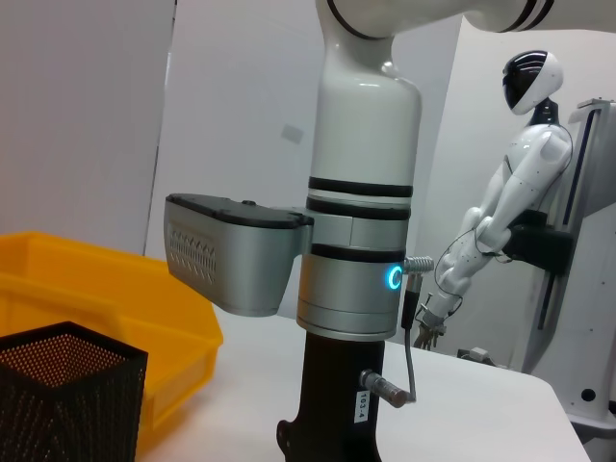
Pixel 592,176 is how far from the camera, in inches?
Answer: About 74.9 inches
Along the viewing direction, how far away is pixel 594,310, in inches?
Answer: About 76.8 inches
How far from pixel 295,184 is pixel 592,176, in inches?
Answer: About 55.6 inches
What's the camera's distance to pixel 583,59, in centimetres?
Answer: About 240.0 centimetres
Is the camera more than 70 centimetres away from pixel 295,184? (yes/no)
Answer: Yes
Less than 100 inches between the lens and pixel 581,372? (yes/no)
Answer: Yes
